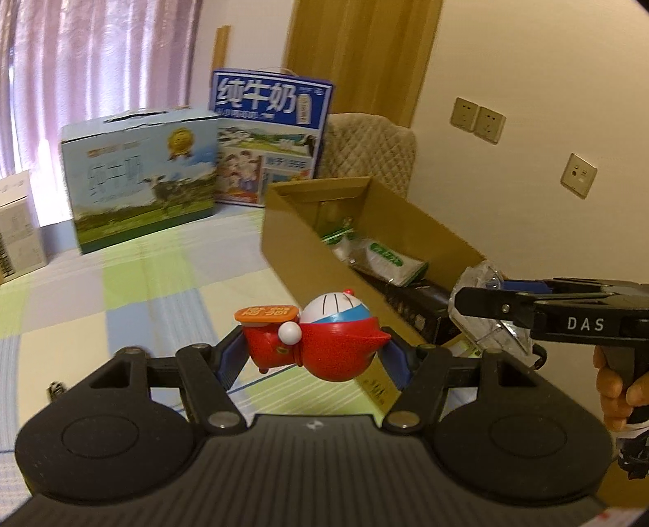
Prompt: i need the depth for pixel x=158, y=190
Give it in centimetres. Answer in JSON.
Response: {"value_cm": 45.2}

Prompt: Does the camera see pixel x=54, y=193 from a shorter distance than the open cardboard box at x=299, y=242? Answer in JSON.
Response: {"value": false}

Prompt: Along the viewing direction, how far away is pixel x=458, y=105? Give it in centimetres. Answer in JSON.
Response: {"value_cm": 76.4}

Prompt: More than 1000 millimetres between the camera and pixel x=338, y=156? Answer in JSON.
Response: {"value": false}

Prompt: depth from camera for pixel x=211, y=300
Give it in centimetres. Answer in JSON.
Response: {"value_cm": 40.8}

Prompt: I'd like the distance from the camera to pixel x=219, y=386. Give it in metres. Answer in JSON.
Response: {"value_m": 0.074}

